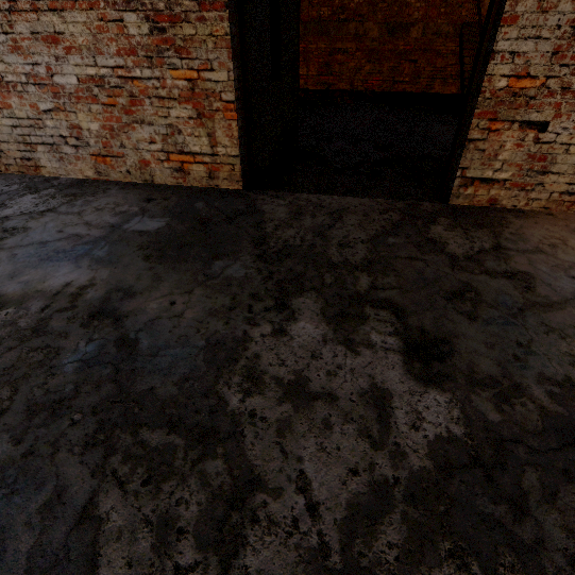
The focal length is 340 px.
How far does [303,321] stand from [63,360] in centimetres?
145

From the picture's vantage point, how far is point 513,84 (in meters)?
2.98

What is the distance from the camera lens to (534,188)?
351 centimetres

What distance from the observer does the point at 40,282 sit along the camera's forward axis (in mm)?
2636

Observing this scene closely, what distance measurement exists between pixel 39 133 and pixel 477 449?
5.31 metres

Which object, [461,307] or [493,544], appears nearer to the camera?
[493,544]

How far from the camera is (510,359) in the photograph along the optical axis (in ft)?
6.61

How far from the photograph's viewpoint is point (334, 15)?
977 centimetres

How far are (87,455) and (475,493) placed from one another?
5.60ft

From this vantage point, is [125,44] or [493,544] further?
[125,44]

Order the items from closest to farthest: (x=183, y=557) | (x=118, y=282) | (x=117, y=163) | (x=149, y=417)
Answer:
(x=183, y=557) < (x=149, y=417) < (x=118, y=282) < (x=117, y=163)

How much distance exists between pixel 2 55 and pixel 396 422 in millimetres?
5177

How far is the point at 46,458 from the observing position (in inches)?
63.0

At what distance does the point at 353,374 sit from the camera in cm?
194

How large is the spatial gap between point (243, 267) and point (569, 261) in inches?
108

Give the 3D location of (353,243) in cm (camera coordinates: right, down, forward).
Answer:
(60, -40, 307)

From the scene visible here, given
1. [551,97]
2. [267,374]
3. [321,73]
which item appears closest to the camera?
[267,374]

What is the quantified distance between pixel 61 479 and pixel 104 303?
3.93 ft

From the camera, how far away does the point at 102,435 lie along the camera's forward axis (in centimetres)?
168

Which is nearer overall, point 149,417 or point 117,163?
point 149,417

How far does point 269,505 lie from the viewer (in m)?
1.44

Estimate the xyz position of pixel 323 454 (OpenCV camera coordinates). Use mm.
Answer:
(168, 759, 1599)

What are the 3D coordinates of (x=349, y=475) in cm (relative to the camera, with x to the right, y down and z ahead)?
(27, 82, 153)
